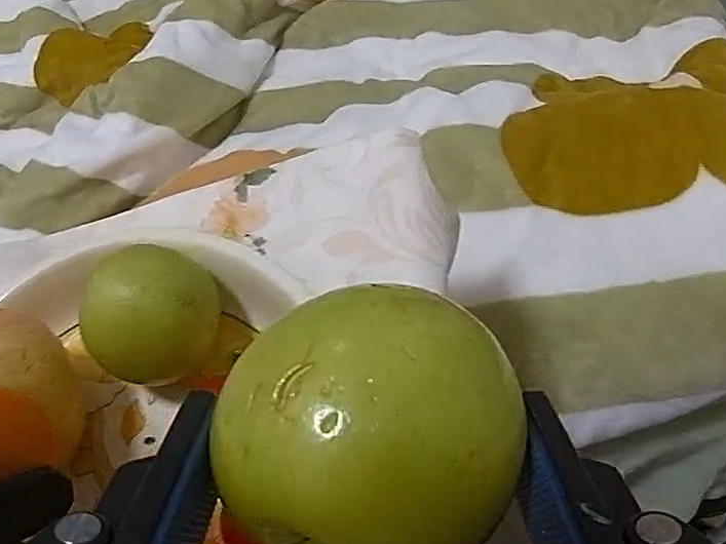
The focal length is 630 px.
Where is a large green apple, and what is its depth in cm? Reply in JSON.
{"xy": [370, 425], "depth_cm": 8.9}
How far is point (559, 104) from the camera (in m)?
0.446
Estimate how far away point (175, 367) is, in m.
0.213
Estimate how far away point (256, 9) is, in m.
0.637
